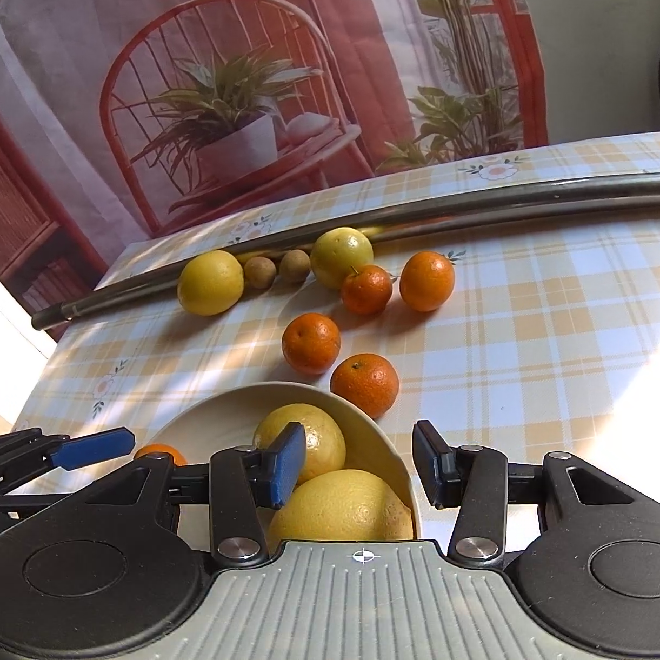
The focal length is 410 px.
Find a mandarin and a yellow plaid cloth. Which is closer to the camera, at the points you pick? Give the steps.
Mandarin: pixel (312, 339), depth ≈ 24.4 cm
Yellow plaid cloth: pixel (648, 346), depth ≈ 18.7 cm
Comparison: 18.7 < 24.4
Closer to the camera: yellow plaid cloth
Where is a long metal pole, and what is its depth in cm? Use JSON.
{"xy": [619, 192], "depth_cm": 24.8}
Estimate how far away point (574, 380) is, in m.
0.19
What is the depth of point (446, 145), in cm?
77.6
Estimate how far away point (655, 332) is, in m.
0.19
